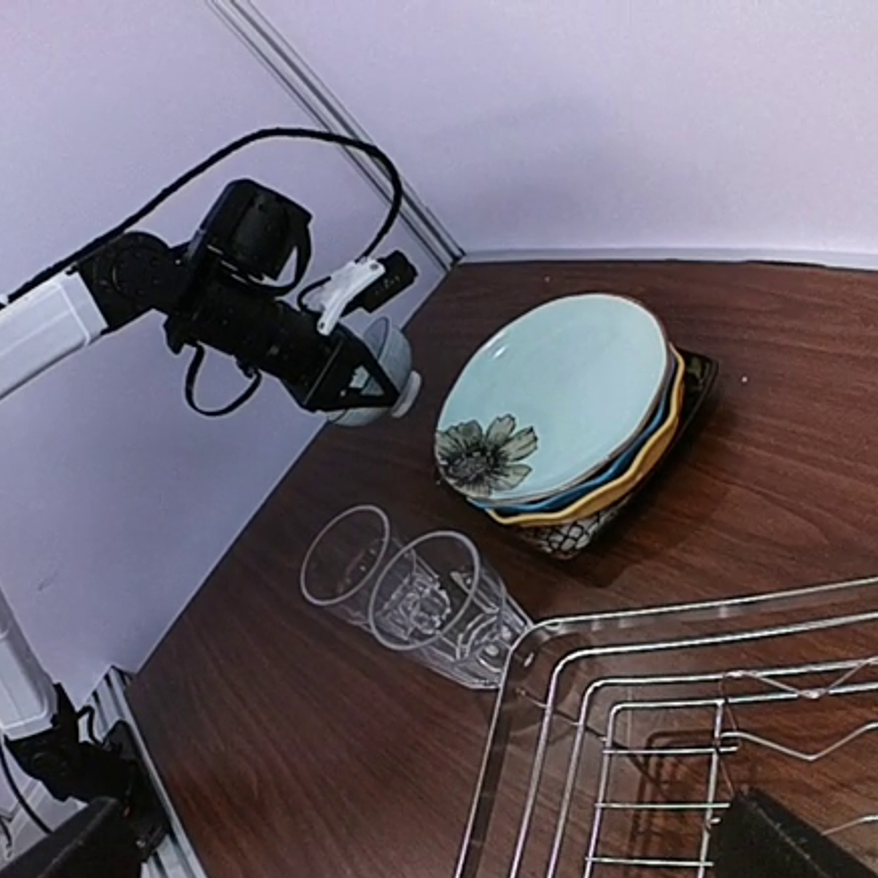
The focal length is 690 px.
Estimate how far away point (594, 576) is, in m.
0.454
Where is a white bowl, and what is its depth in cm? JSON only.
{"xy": [562, 388], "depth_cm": 50.2}
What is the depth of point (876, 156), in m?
0.389
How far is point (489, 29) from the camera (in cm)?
53.8
